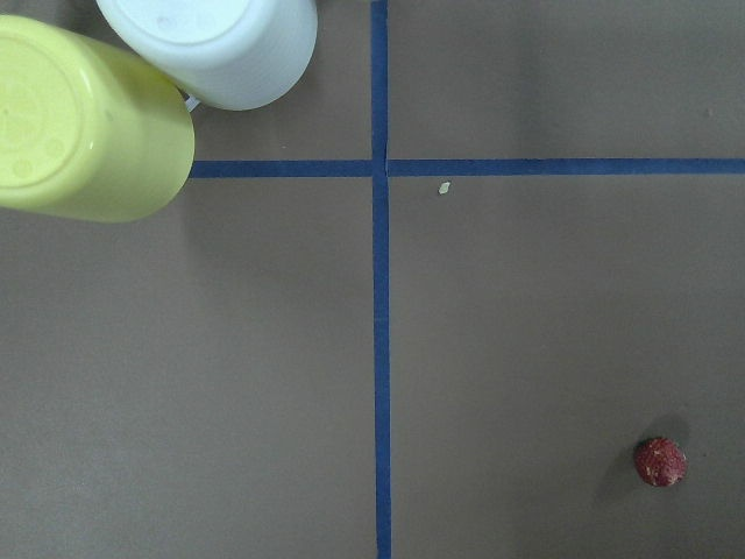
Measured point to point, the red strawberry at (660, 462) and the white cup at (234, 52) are 13 in apart.
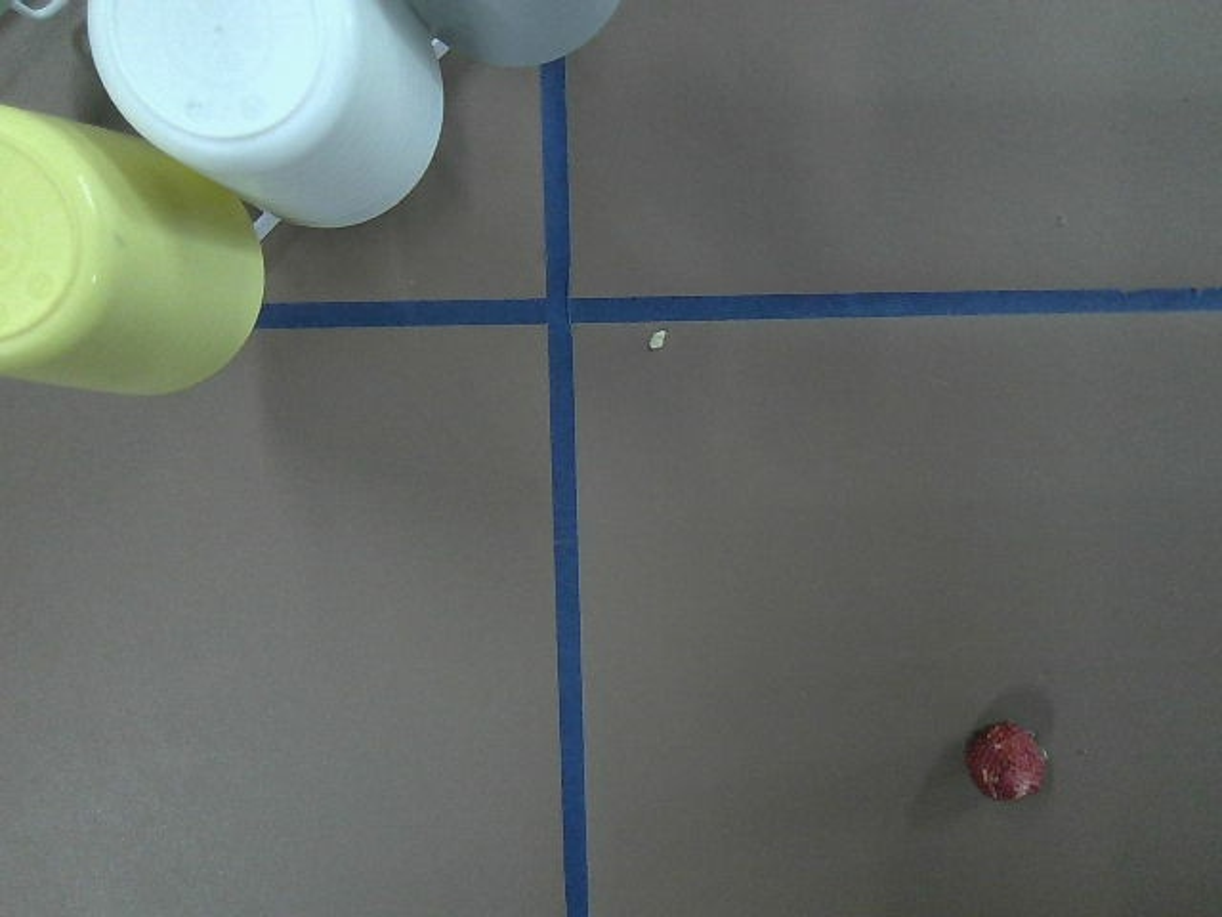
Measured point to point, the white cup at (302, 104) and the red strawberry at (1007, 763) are 13 in apart.
